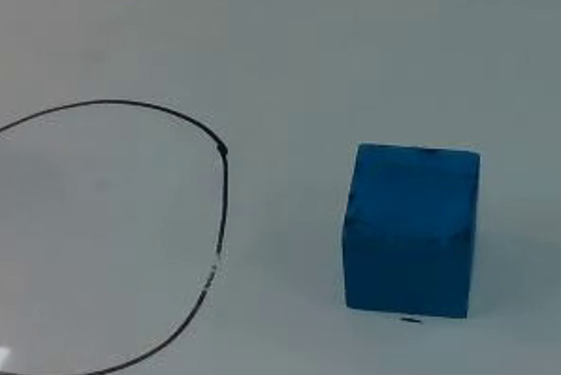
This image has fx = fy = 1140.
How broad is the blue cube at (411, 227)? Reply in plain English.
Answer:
I'd estimate 5.1 cm.
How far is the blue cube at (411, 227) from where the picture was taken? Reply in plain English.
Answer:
I'd estimate 43.2 cm.
